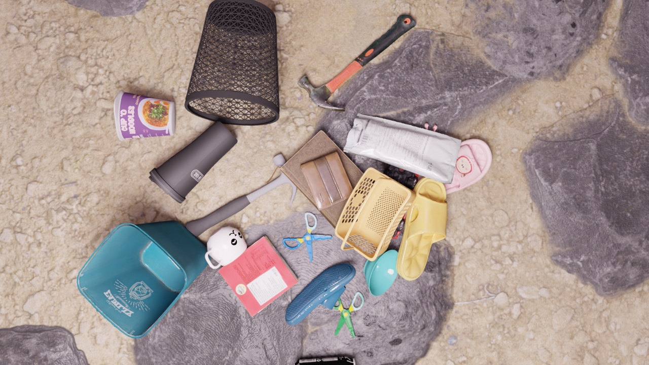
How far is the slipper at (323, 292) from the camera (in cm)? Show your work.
Edge pixels: (290, 325), (350, 264)
Actual size across the line of sight ≈ 20.9 cm
Size in the image = √((350 − 290)² + (325 − 264)²) = 86 px
Focal length ≈ 470 px
Depth = focal length × actual size / size in the image = 470 × 20.9 / 86 = 114.2 cm
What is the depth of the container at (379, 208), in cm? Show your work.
Edge pixels: (384, 174), (343, 250)
Actual size across the line of sight ≈ 19.7 cm
Size in the image = √((384 − 343)² + (250 − 174)²) = 86 px
Depth = focal length × actual size / size in the image = 470 × 19.7 / 86 = 107.7 cm
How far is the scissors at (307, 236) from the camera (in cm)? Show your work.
Edge pixels: (314, 214), (286, 247)
Actual size across the line of sight ≈ 11.1 cm
Size in the image = √((314 − 286)² + (247 − 214)²) = 43 px
Depth = focal length × actual size / size in the image = 470 × 11.1 / 43 = 121.3 cm
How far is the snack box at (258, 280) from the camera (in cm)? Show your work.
Edge pixels: (234, 293), (282, 258)
Actual size across the line of sight ≈ 14.8 cm
Size in the image = √((282 − 234)² + (293 − 258)²) = 59 px
Depth = focal length × actual size / size in the image = 470 × 14.8 / 59 = 117.9 cm
